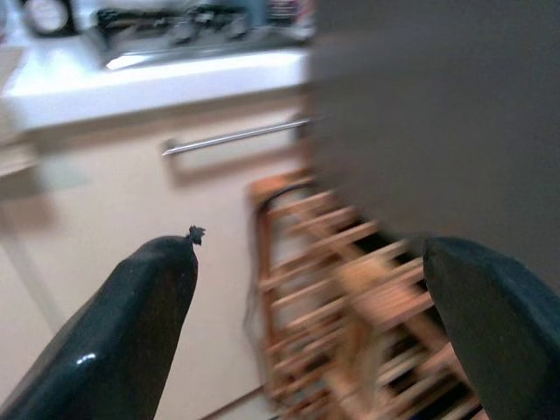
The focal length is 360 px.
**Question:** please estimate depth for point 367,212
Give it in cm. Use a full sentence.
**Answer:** Point 367,212 is at a depth of 44.9 centimetres.

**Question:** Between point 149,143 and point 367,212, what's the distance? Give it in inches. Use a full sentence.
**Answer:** The direct distance between point 149,143 and point 367,212 works out to 10.9 inches.

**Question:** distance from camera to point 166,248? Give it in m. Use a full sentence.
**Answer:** In camera coordinates, point 166,248 has a depth of 0.081 metres.

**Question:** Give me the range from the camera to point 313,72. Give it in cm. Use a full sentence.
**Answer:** Point 313,72 appears at a camera distance of 45.9 centimetres.

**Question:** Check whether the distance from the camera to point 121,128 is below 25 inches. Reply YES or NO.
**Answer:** YES.

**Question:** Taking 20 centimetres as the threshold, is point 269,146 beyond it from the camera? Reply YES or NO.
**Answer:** YES.

